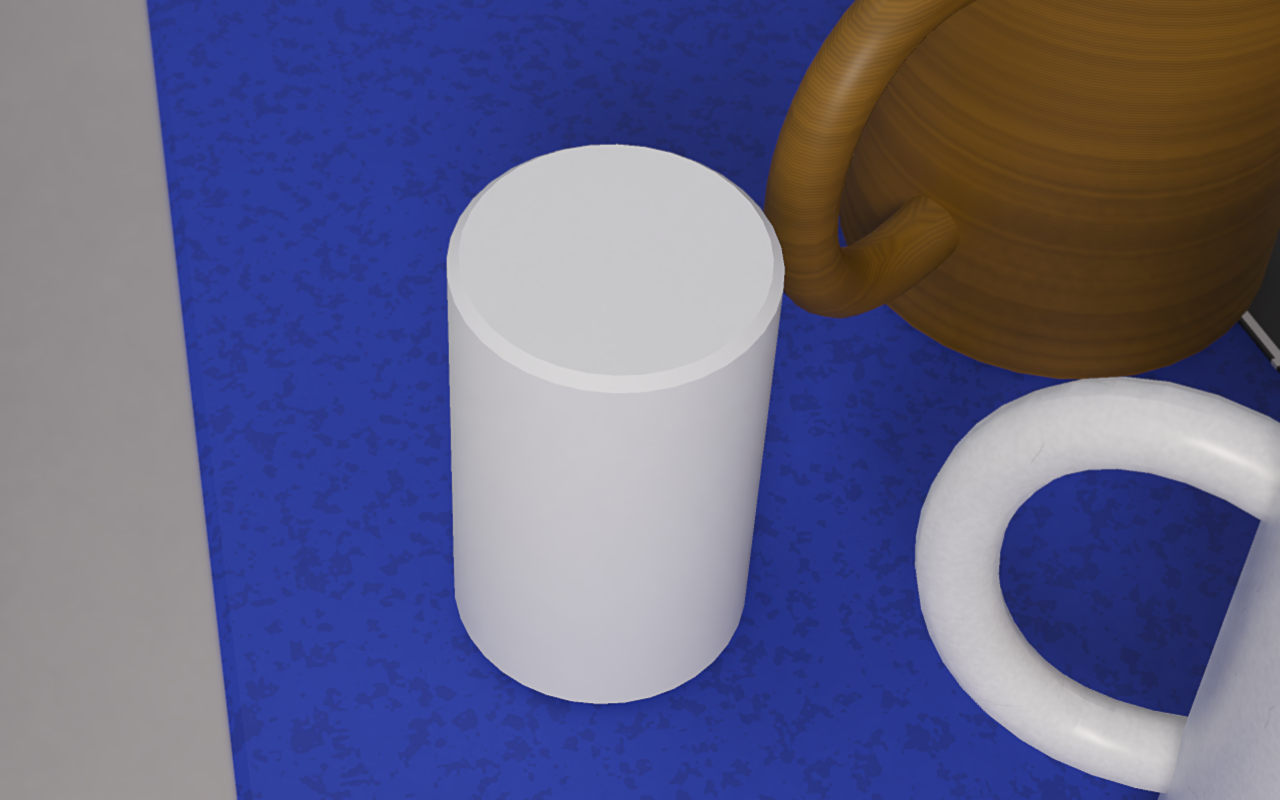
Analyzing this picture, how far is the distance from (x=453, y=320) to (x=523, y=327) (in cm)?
1.2

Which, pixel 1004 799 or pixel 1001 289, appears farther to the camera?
pixel 1001 289

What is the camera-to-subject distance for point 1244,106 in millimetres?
352

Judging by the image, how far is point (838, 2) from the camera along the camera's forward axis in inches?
17.52

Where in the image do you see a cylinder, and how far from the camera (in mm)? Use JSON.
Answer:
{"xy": [608, 416], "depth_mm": 304}

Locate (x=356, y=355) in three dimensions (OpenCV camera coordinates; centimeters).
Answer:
(-4.2, -0.7, 39.0)

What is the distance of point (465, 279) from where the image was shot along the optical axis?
12.16 inches

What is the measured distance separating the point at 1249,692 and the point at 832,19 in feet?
0.625

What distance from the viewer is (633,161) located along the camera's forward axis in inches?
12.70

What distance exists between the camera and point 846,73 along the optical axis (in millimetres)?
328

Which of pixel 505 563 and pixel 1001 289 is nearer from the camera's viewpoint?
pixel 505 563

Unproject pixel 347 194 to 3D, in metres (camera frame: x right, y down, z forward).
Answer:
(-0.046, -0.032, 0.411)

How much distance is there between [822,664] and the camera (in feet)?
1.173

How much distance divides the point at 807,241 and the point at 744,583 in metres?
0.048

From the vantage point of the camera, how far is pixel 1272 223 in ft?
1.264

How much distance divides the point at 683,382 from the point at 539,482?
0.084 ft

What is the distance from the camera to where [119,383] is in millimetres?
1229

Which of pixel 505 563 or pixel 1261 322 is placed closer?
pixel 505 563
